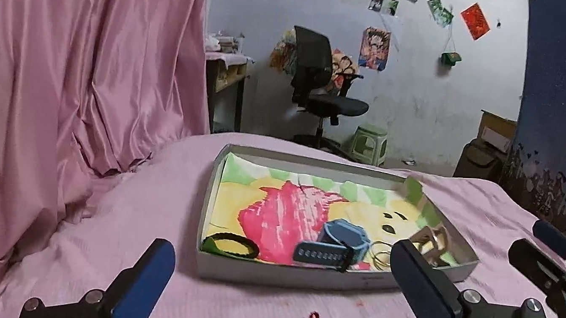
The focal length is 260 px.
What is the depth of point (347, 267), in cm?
20.5
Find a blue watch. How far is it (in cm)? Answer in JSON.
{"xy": [344, 253], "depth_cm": 20.5}
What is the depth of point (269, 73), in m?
2.024
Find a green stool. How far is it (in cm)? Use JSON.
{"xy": [367, 148], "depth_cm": 198.9}
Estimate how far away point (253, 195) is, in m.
0.350
